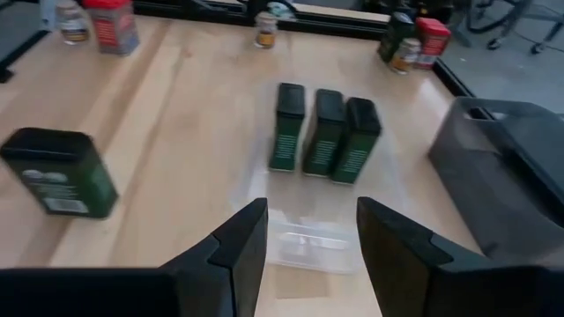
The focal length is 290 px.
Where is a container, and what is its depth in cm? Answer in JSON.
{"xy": [51, 158], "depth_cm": 20.9}
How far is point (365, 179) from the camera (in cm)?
35.0
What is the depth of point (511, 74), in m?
2.775
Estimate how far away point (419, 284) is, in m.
0.064
